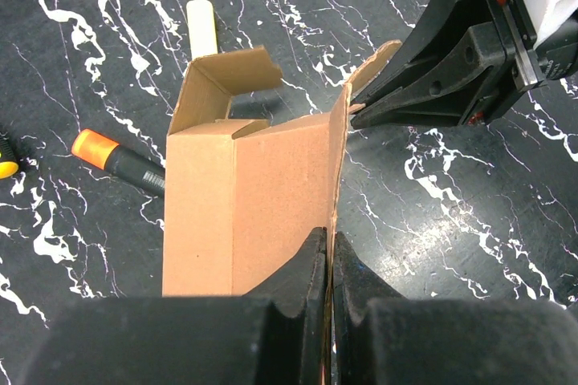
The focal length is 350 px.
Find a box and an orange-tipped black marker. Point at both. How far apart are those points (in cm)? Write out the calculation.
Box: at (254, 172), depth ≈ 20.3 cm
Orange-tipped black marker: at (95, 148), depth ≈ 30.6 cm
Difference in the image plane ≈ 16.8 cm
Depth difference = 30.6 - 20.3 = 10.3 cm
Total distance = √(difference in the image plane² + depth difference²) = √(16.8² + 10.3²) = 19.7 cm
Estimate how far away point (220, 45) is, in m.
0.337
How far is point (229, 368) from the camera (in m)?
0.030
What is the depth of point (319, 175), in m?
0.183
